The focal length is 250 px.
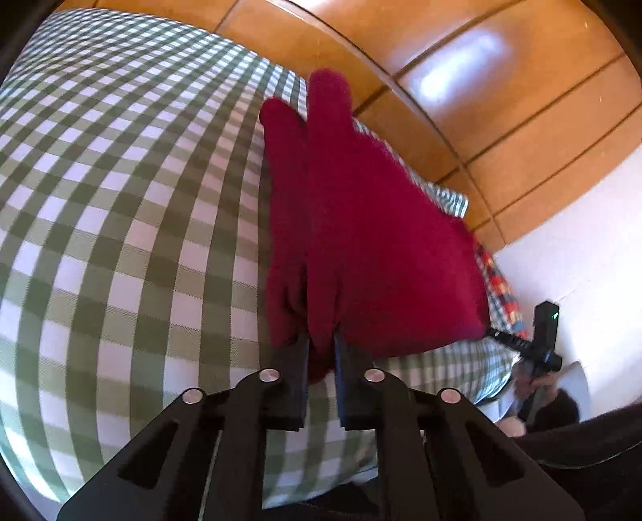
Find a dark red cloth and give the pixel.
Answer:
[373,240]

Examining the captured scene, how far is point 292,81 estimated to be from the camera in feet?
1.159

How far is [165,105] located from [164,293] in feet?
0.545

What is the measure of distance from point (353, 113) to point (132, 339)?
0.632 m

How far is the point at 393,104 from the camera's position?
1.651 ft

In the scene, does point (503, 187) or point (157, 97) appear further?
point (503, 187)

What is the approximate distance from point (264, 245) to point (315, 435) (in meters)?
0.115

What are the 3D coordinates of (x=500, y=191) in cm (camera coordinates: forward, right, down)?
(76.1, 72.1, -31.1)

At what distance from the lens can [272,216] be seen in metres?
0.161

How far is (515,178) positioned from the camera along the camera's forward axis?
695mm

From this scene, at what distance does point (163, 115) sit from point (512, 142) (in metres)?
0.920

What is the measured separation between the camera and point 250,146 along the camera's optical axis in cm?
18.9

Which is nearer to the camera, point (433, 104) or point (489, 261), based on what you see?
point (433, 104)

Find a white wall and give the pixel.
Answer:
(582, 260)

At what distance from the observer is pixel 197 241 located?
4.65 inches

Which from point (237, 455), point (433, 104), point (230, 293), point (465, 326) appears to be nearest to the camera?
point (237, 455)

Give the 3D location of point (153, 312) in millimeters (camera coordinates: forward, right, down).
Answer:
(87, -72, 19)

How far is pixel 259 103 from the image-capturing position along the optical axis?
0.242 metres

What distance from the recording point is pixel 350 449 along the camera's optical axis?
0.120 metres
